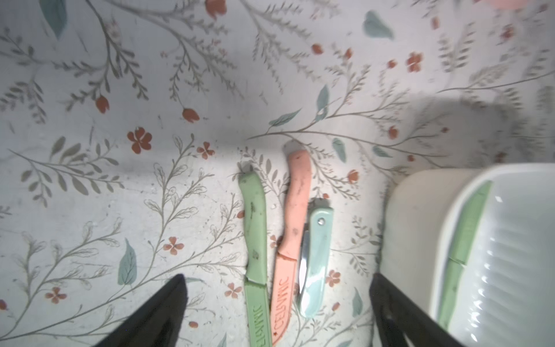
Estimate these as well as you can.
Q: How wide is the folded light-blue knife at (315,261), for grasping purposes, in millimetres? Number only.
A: 24
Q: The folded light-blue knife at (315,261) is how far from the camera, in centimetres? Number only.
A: 16.9
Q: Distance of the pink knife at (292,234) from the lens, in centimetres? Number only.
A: 16.2
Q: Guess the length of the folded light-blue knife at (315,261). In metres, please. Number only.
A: 0.102
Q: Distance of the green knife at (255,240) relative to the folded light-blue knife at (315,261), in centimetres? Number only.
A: 5.8
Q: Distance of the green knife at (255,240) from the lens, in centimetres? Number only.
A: 15.4
